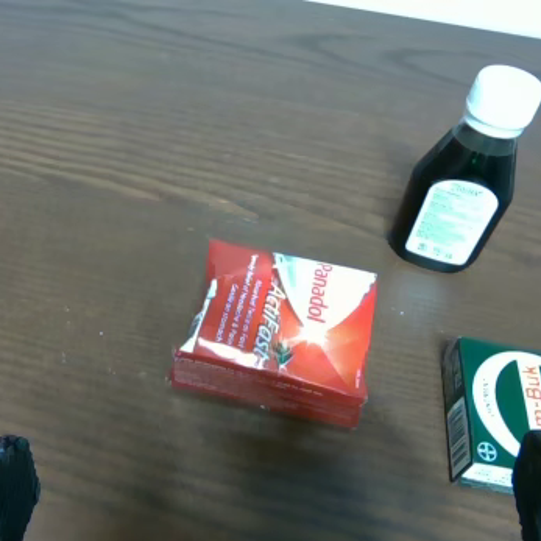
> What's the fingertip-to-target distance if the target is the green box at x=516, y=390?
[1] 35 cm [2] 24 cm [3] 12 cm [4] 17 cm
4
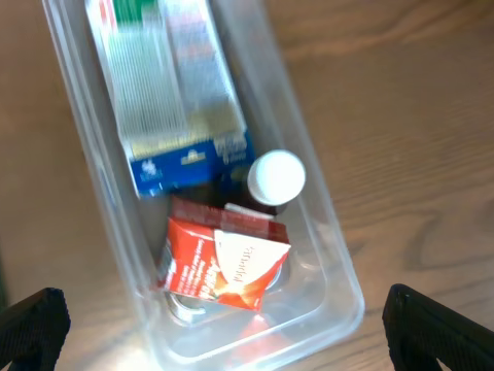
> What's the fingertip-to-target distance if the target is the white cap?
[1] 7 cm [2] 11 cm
2
